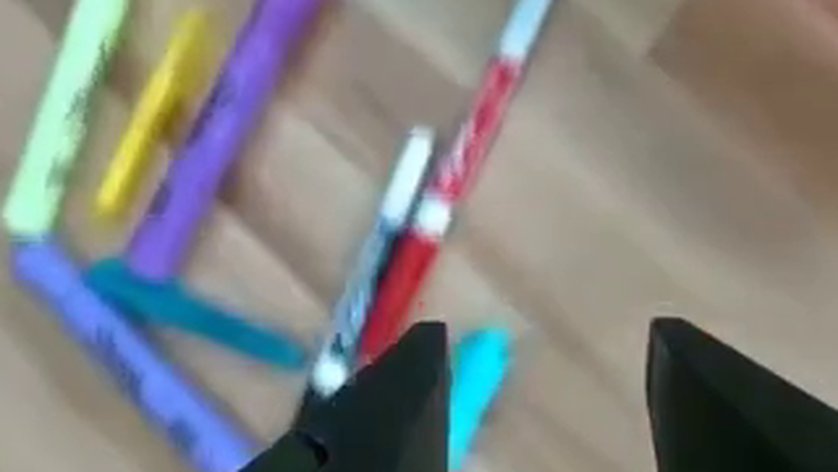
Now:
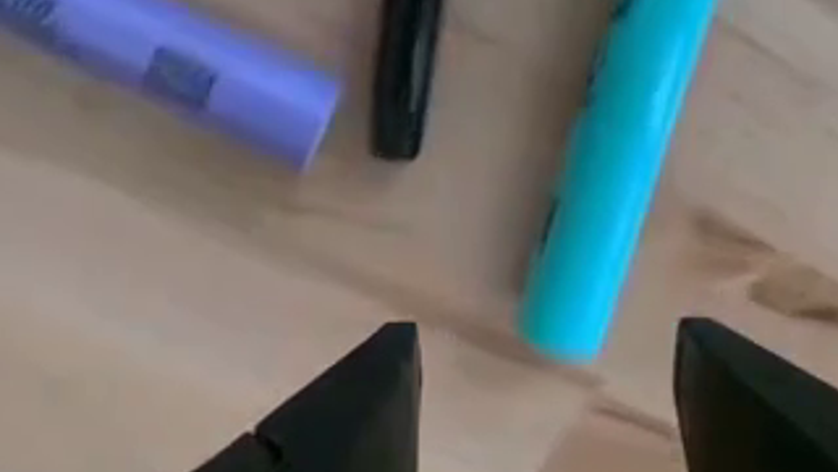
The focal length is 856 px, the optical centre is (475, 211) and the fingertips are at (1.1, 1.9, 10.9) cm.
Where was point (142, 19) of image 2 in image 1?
[178, 399]
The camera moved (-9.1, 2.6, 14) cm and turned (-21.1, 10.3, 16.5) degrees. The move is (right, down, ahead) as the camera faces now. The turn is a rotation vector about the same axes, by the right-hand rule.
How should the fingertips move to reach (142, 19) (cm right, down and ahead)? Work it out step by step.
Match in image 1: (178, 399)
Lens distortion: small
Without the rotation = (178, 399) rotated by (21.1, -10.3, -16.5) degrees = (30, 189)
Shift in y = 189 − 19 = 170 px
Pixels from centre = 189 − 211 = -22 px
Depth = (focal length × move down − pixels from centre × move ahead) / shift = (856 × 2.6 − (-22) × 14) / 170 = (2225.6 − (-308)) / 170 = 2533.6 / 170 = 14.9 cm
Right of the camera = (x − centre x) × depth / focal length = (142 − 475) × 14.9 / 856 = -5.8 cm
Down from the camera = (y − centre y) × depth / focal length = (19 − 211) × 14.9 / 856 = -3.3 cm
Offset = (right, down, depth) − fingertips = (-5.8, -3.3, 14.9) − (1.1, 1.9, 10.9) = (-6.9, -5.2, 4.0) cm
If I closed now, would that point be between the fingertips? no
